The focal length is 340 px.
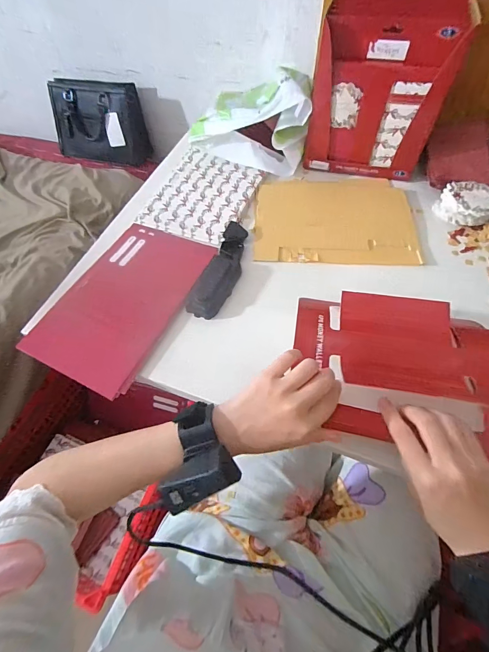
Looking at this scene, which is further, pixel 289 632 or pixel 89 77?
pixel 89 77

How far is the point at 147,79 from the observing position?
2.828 ft

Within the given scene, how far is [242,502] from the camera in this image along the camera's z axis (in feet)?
1.58

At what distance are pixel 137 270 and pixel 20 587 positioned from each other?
16.32 inches

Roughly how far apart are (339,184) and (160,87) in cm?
61.6

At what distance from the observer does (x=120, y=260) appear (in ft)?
1.78

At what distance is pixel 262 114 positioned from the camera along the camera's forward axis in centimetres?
59.4

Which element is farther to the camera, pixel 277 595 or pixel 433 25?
pixel 433 25

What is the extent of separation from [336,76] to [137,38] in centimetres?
59.4

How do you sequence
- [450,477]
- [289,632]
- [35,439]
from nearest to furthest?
[450,477] < [289,632] < [35,439]

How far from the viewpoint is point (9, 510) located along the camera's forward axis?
11.56 inches

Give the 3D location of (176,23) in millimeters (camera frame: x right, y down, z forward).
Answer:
(-165, -736, 754)

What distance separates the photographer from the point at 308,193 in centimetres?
62.9

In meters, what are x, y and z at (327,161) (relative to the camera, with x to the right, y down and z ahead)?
(0.159, -0.322, 0.644)

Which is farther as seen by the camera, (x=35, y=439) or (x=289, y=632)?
(x=35, y=439)

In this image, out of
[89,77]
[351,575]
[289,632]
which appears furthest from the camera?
[89,77]

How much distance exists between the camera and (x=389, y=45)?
0.49 meters

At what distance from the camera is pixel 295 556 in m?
0.44

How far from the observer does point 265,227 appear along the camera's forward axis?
0.58m

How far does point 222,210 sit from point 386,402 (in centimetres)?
41.5

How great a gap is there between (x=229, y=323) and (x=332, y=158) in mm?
400

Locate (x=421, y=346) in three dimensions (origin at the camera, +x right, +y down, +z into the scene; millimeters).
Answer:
(203, 21, 409)

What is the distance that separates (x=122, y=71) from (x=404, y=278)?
912 millimetres
